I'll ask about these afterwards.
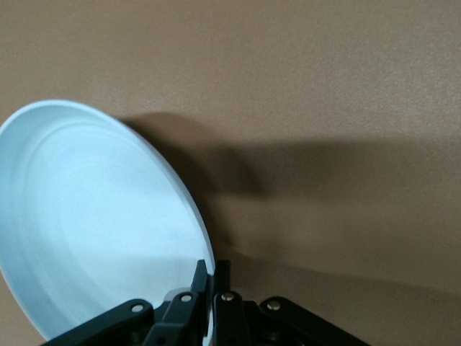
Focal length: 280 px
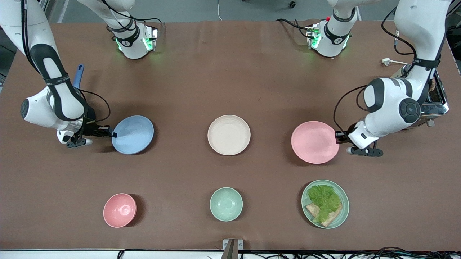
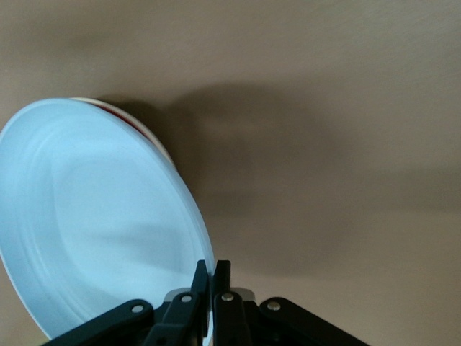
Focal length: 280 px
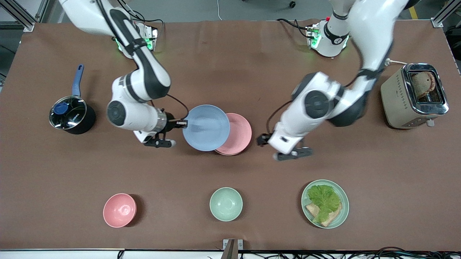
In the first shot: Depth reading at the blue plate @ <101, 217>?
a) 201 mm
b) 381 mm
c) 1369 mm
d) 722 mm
a
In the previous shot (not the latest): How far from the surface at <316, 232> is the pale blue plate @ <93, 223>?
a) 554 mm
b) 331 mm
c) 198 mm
c
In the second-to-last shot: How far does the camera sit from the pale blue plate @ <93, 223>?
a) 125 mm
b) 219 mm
b
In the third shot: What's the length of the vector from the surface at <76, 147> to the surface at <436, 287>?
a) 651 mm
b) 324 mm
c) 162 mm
b
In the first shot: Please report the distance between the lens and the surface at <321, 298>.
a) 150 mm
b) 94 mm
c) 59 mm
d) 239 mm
a
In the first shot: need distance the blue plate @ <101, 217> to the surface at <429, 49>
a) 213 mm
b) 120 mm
a
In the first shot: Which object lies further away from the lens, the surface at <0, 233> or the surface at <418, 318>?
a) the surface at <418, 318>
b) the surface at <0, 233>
b
